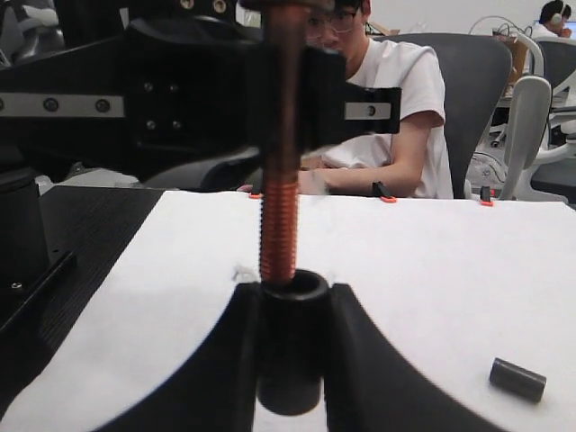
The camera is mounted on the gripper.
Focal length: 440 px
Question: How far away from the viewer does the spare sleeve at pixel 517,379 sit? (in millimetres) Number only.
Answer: 298

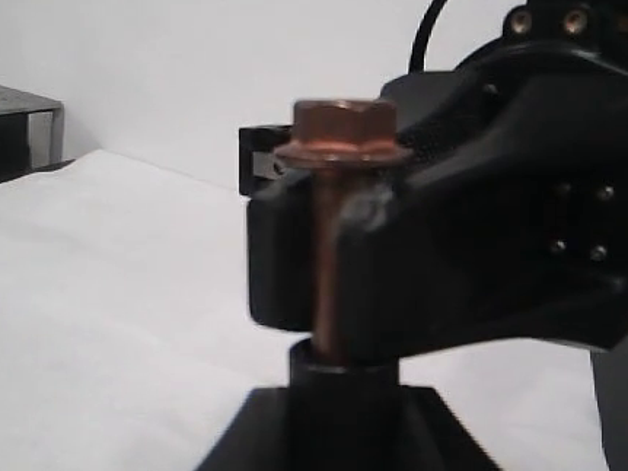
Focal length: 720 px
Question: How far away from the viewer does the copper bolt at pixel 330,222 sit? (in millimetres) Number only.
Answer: 99

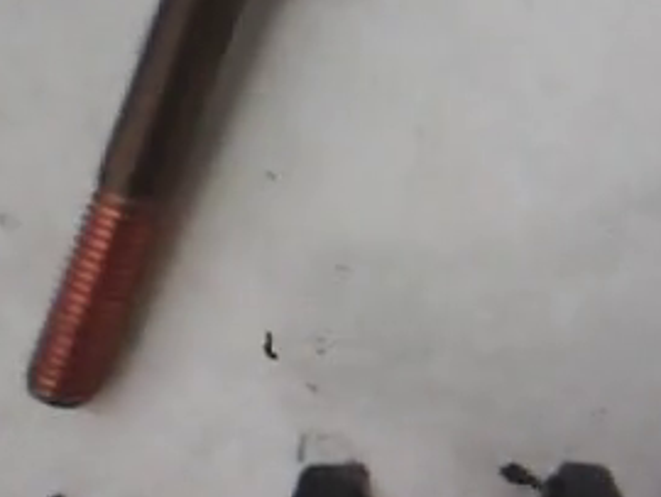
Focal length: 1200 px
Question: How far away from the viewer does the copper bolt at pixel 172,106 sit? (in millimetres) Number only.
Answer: 155

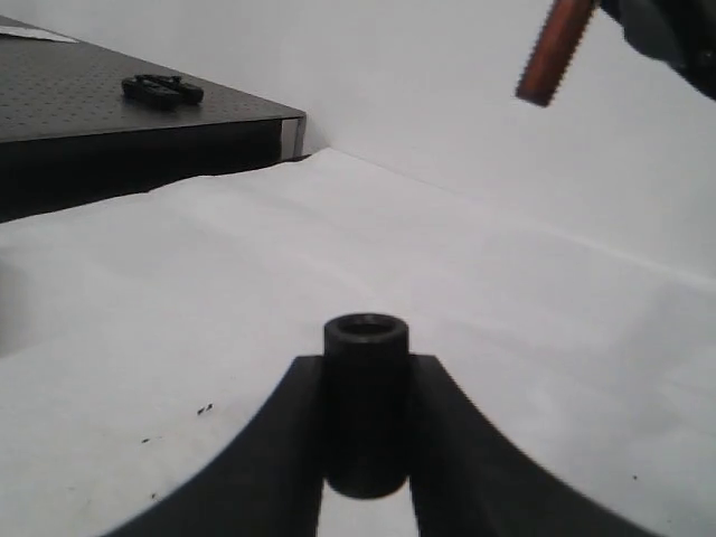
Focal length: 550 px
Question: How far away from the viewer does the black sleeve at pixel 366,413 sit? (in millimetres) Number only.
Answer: 105

